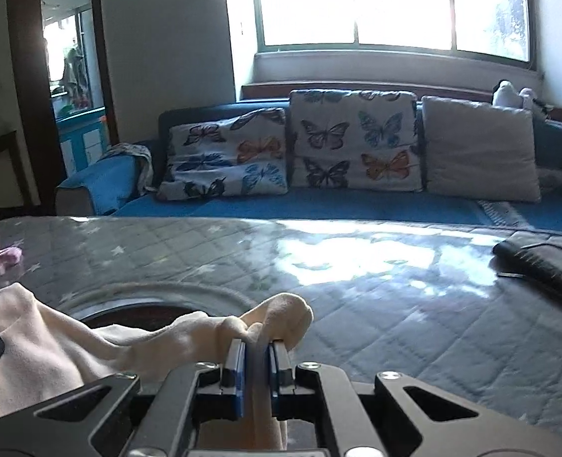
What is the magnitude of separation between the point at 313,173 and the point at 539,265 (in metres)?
1.362

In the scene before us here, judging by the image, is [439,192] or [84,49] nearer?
[439,192]

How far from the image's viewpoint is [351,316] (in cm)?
35.0

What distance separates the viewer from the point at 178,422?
63mm

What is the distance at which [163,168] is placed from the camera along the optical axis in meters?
1.829

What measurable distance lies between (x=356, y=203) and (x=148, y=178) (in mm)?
980

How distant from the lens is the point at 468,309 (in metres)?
0.344

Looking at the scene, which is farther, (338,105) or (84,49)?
(84,49)

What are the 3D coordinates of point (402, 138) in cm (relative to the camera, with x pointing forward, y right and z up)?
(161.5, 56.1, 41.7)

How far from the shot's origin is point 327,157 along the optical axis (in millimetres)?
1676

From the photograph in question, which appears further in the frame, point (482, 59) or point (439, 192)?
point (482, 59)

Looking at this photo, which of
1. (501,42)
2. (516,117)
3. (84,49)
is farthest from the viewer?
(84,49)

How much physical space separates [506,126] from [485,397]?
168.2 centimetres

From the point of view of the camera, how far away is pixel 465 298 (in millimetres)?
360

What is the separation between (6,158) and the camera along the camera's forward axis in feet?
7.377

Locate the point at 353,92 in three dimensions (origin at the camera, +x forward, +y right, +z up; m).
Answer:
(1.635, 0.346, 0.641)

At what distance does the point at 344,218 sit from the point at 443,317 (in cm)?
105.7

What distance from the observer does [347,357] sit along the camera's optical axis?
0.299 meters

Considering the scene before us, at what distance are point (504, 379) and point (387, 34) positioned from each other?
2582 millimetres

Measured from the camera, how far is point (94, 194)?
137.8cm

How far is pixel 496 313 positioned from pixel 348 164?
137.5cm

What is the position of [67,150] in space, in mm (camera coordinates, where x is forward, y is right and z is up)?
(2890, -1900, 738)

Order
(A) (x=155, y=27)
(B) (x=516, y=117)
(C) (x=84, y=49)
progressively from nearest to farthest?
(B) (x=516, y=117)
(A) (x=155, y=27)
(C) (x=84, y=49)
